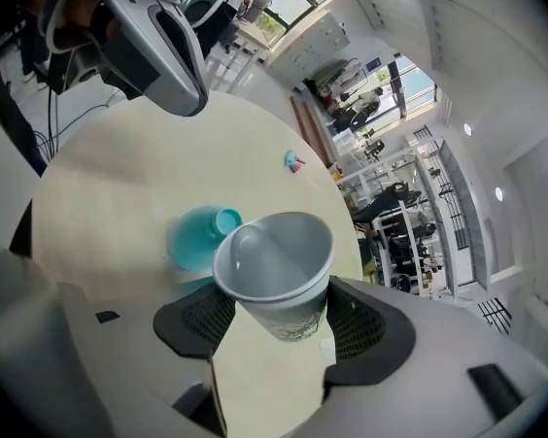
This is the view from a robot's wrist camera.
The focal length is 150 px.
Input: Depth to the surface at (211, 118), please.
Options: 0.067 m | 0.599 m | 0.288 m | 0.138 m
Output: 0.288 m
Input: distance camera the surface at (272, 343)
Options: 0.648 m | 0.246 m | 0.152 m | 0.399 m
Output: 0.246 m
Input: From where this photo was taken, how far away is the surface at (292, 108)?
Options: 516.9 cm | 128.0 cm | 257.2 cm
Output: 257.2 cm
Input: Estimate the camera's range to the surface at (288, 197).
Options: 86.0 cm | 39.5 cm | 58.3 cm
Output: 39.5 cm
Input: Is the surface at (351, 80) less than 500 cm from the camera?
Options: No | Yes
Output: Yes
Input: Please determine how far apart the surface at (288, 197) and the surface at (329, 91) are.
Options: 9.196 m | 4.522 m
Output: 4.522 m
